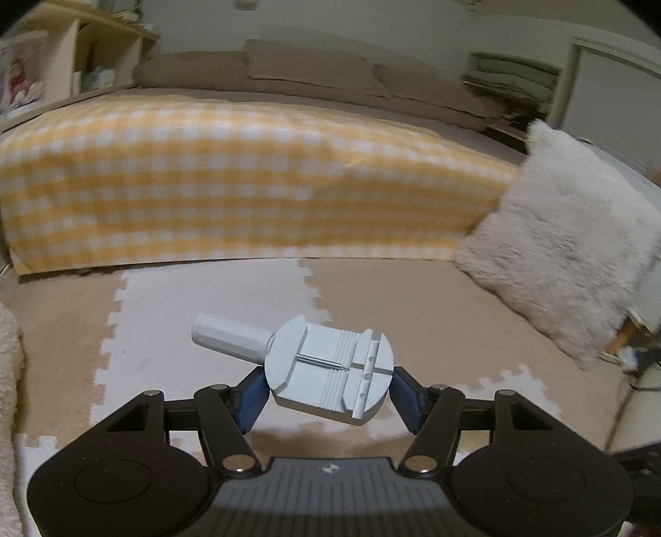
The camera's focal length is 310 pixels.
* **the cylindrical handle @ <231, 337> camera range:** 15.0 centimeters
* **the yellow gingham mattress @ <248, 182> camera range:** 36.7 centimeters
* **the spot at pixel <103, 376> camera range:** 26.3 centimeters
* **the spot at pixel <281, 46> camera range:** 116.5 centimeters
